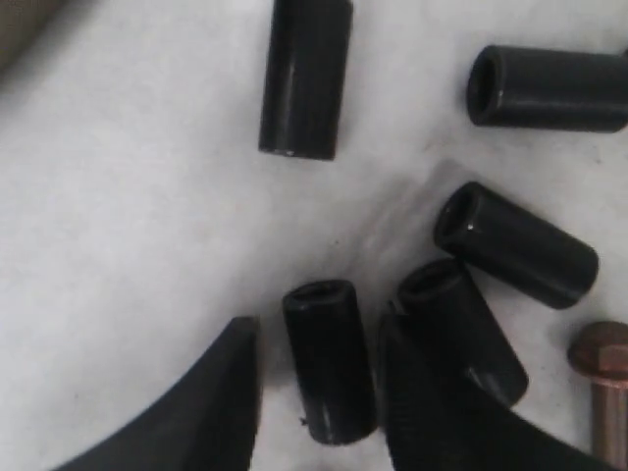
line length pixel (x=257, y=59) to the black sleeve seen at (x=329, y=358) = 7.4 cm.
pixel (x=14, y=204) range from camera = 11.6 cm.
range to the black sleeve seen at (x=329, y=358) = 11.3 cm.
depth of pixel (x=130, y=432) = 7.0 cm.
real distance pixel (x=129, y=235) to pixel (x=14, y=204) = 2.7 cm.
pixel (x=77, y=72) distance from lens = 11.4 cm.
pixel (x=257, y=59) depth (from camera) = 11.9 cm.
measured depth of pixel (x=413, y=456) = 8.7 cm.
